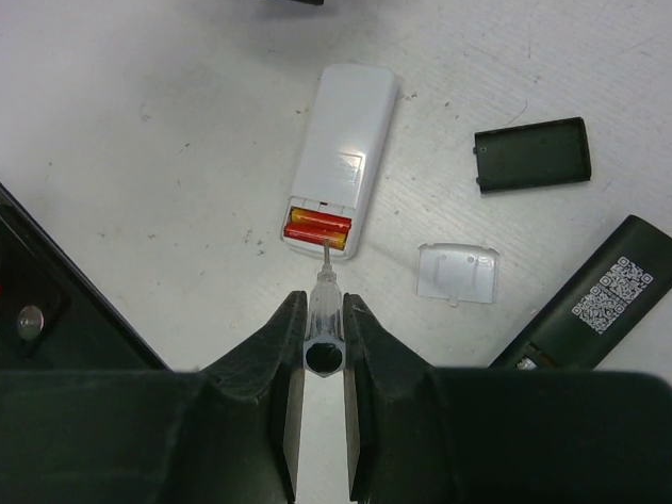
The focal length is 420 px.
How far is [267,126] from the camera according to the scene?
0.318 metres

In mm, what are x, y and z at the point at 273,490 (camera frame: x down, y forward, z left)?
(41, 72, 11)

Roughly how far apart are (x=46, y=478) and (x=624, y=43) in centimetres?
32.8

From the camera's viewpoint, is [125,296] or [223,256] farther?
[125,296]

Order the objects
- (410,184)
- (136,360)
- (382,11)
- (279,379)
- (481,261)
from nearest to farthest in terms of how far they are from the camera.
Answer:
(279,379), (481,261), (410,184), (382,11), (136,360)

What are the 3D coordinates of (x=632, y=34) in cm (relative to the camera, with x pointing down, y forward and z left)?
(-13.1, 25.1, -17.9)

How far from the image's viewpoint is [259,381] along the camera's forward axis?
0.073 m

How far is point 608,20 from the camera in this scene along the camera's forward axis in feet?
0.840

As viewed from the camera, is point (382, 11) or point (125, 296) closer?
point (382, 11)

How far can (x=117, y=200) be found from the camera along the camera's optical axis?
352 millimetres

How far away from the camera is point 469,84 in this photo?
276 millimetres

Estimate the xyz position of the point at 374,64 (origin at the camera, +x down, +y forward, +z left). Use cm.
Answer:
(-13.4, 29.8, -2.7)

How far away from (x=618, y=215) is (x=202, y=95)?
308 mm

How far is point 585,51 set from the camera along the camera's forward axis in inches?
10.14

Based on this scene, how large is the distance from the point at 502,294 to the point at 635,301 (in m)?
0.067

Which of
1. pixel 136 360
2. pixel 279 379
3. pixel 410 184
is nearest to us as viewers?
pixel 279 379

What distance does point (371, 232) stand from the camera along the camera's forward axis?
28.3 centimetres

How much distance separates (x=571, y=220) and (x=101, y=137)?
0.376 m

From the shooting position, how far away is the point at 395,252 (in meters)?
0.277

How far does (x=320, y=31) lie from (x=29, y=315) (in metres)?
0.338

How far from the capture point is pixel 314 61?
0.313m

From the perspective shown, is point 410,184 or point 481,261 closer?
point 481,261

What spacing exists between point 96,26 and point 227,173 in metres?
0.216
